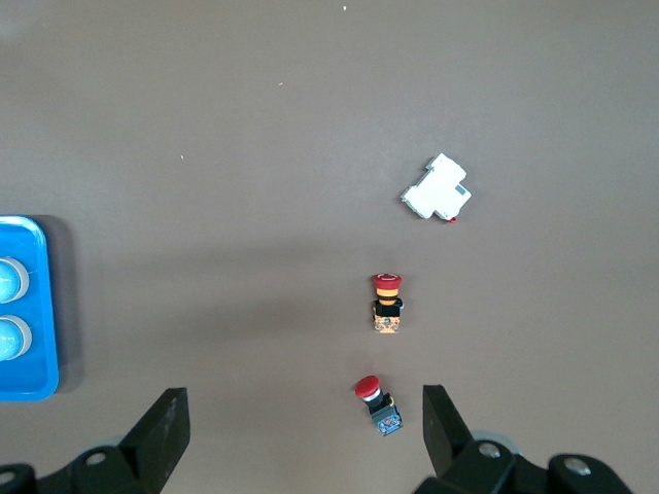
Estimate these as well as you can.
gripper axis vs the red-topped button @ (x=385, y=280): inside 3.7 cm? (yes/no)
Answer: no
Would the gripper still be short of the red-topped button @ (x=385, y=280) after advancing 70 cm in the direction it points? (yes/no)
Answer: no
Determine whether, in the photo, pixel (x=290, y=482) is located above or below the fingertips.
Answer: below
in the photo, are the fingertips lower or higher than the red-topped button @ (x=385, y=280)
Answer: lower
